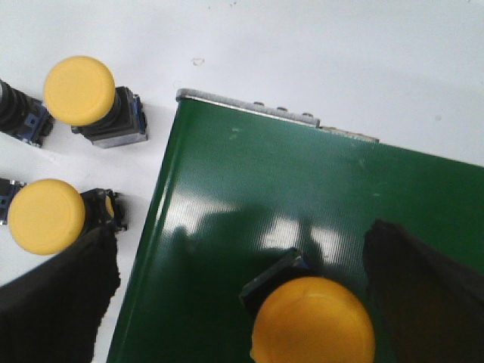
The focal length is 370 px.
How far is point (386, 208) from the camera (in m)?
0.193
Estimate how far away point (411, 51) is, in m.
0.280
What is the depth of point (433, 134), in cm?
27.0
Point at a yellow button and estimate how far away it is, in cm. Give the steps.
Position in the image: (48, 209)
Edges: (11, 230), (82, 202)
Apparent size = sqrt((82 - 11)^2 + (230 - 202)^2) = 76 px
True size ≈ 3.7 cm
Depth = focal length * true size / apparent size = 370 * 3.7 / 76 = 18.0 cm
